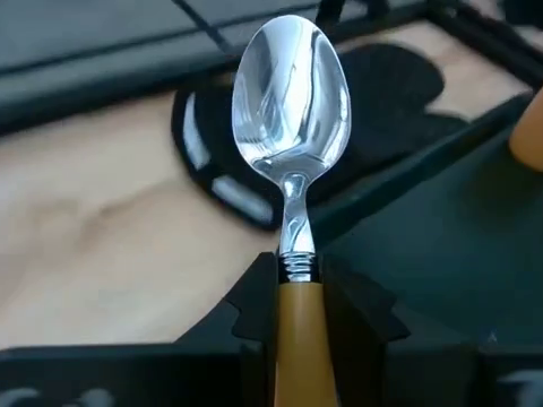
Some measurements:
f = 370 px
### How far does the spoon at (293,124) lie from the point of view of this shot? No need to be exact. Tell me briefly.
Roughly 0.12 metres.

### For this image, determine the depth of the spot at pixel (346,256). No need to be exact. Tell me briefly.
Somewhere near 0.26 metres.

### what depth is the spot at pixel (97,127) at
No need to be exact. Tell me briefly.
0.30 metres.

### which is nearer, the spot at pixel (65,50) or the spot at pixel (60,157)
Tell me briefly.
The spot at pixel (60,157) sits closer.

